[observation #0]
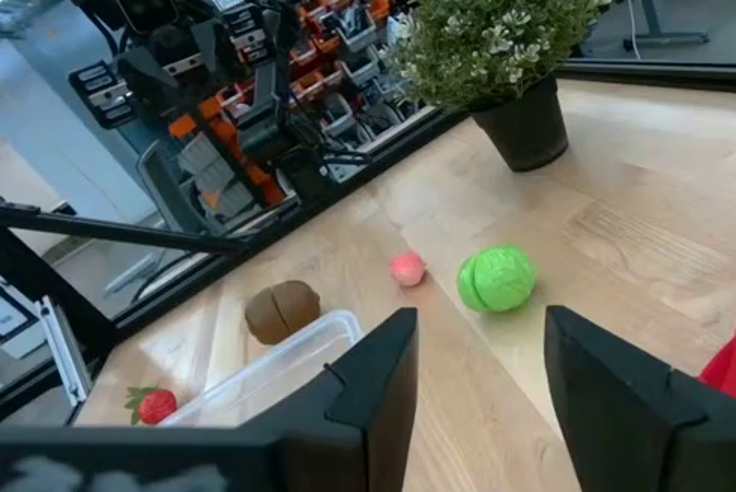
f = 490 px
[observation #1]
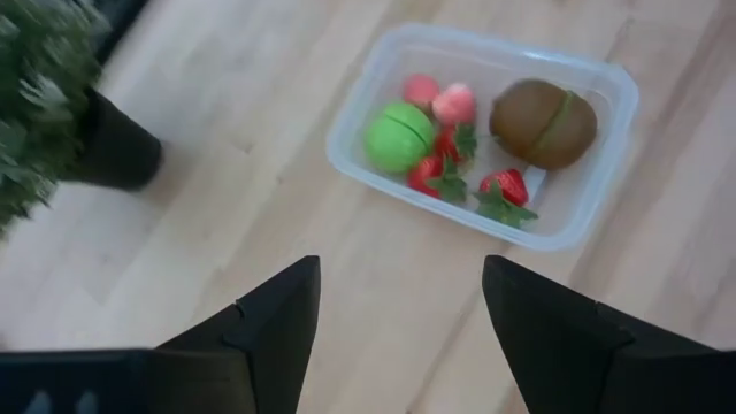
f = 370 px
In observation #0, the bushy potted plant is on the right.
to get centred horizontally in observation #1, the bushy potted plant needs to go right.
